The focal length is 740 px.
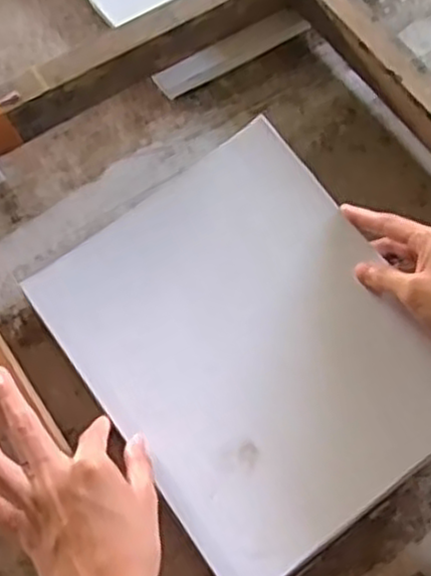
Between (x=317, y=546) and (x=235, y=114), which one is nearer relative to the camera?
(x=317, y=546)

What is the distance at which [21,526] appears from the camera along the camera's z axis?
1.405ft

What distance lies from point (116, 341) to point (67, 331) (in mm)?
35

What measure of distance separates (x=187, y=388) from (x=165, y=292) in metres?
0.073

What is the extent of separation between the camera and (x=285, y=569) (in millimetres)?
446

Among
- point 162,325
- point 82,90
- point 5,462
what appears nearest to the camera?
point 5,462

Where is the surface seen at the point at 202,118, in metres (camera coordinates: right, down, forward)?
(-0.009, -0.141, 0.622)

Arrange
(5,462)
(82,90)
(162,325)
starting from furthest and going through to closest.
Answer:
(82,90) → (162,325) → (5,462)

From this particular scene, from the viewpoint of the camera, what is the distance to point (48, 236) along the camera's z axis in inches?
23.06

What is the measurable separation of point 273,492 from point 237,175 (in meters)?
0.231

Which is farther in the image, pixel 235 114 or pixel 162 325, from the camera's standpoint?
pixel 235 114

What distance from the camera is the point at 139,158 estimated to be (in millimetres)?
605

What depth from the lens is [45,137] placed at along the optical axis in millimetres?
624

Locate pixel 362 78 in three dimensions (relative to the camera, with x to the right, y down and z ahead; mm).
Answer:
(123, -173, 606)

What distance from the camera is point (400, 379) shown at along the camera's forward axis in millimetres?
483

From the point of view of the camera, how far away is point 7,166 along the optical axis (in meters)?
0.612

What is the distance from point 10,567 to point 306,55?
1.493 feet

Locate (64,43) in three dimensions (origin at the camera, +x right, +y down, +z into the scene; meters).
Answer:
(-0.129, -0.213, 0.669)

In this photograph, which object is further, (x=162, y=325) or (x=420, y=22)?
(x=420, y=22)

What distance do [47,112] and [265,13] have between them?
19.8 cm

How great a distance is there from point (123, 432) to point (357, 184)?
0.855 ft

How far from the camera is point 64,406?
516 mm

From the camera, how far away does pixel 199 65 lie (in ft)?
2.057
